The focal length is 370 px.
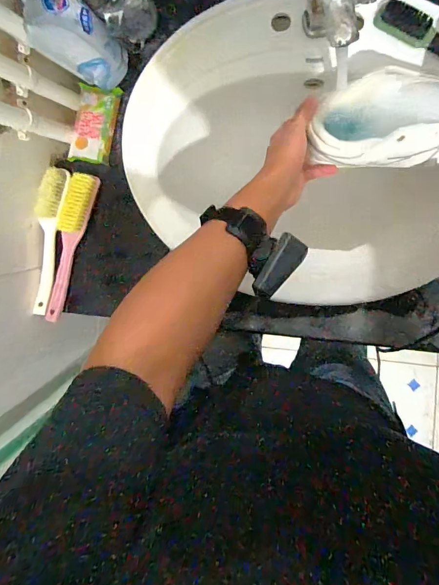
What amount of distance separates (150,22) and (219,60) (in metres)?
0.114

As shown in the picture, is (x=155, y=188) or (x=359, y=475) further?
(x=155, y=188)

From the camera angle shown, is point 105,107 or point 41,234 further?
point 41,234

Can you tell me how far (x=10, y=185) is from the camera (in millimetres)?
490

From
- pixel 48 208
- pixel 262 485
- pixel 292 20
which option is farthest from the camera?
pixel 48 208

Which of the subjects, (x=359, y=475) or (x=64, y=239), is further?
(x=64, y=239)

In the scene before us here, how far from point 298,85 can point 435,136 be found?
224 millimetres

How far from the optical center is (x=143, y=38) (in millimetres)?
476

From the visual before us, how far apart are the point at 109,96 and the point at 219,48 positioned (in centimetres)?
17.4

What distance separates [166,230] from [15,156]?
0.224m

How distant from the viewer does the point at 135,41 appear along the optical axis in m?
0.469

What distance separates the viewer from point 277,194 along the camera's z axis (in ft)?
1.290

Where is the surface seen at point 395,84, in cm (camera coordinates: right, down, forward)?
(21.7, -25.8, 38.8)

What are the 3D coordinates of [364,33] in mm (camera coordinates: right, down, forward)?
(204, -366, 432)

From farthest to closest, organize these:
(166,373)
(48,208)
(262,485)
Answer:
1. (48,208)
2. (262,485)
3. (166,373)

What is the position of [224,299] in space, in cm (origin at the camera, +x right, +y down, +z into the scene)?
(0.8, -0.2, 36.8)

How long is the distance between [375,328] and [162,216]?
34.6 cm

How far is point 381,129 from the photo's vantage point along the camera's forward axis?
41.8 cm

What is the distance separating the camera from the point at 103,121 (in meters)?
0.506

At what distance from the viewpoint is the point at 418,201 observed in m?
0.466

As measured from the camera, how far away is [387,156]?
15.47 inches

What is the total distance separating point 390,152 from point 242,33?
275 millimetres

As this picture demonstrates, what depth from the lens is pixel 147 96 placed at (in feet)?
1.628
